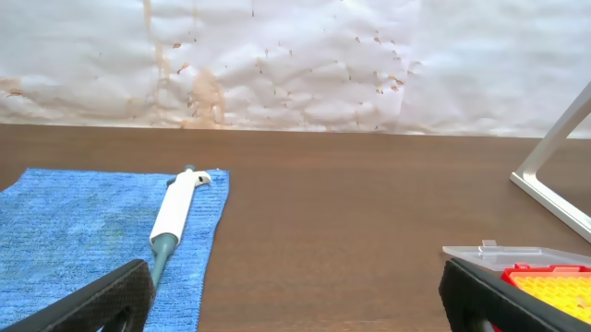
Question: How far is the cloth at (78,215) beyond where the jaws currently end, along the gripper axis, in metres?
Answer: approx. 0.209 metres

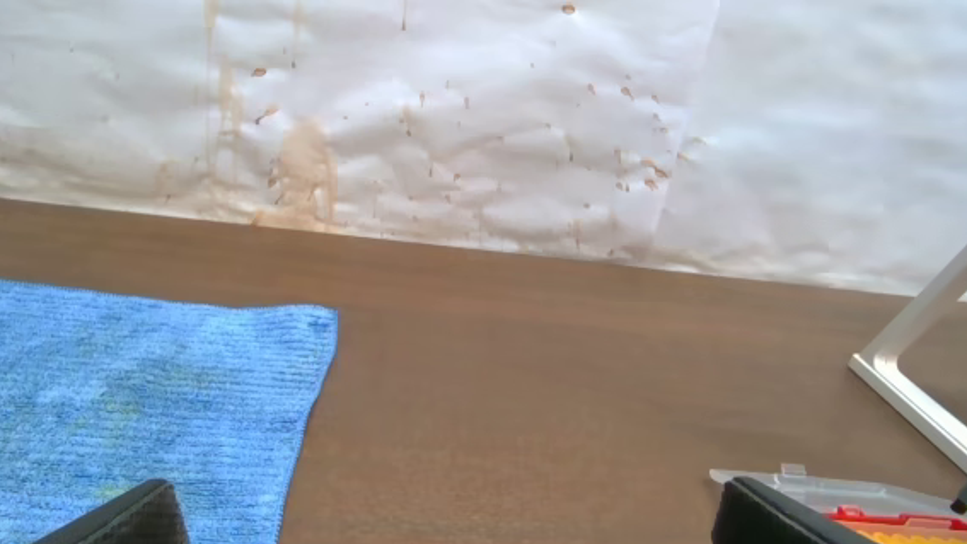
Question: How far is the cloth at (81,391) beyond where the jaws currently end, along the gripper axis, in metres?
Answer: approx. 0.201 metres

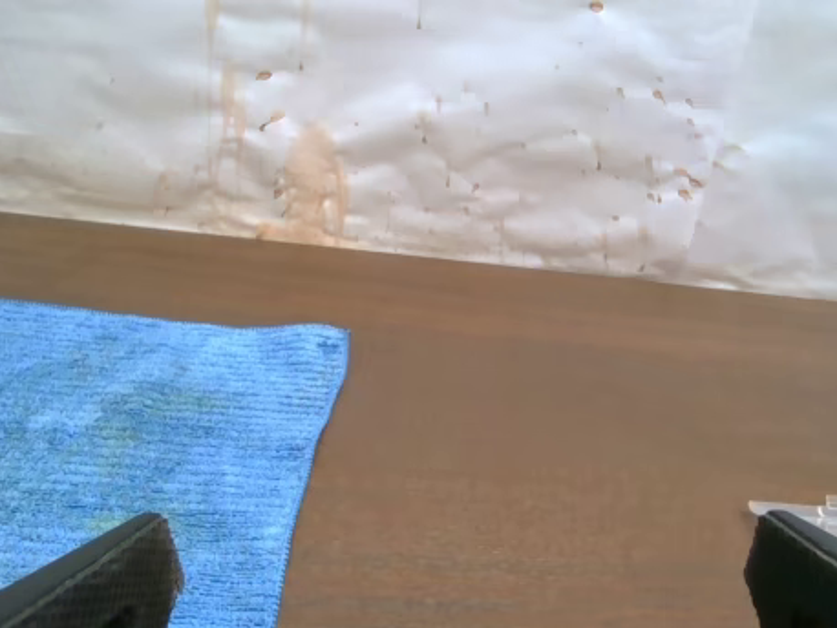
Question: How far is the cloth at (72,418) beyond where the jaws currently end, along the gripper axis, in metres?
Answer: approx. 0.201 metres

